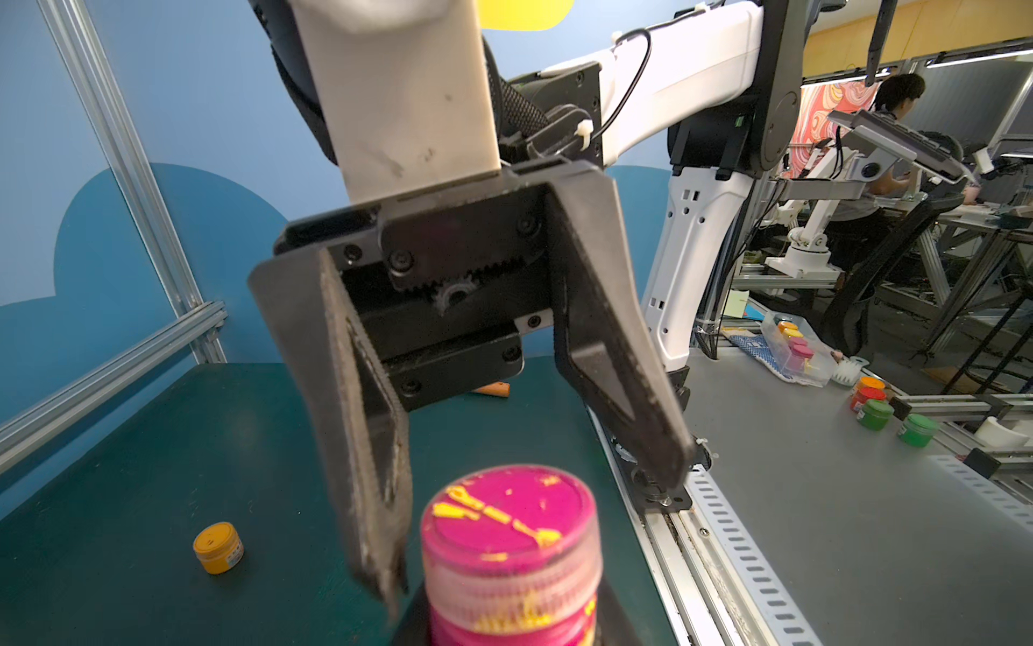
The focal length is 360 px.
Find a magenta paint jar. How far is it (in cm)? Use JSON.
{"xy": [511, 523], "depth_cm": 6.6}
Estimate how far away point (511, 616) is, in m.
0.06
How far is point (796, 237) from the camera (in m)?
1.06
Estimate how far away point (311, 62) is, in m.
0.10
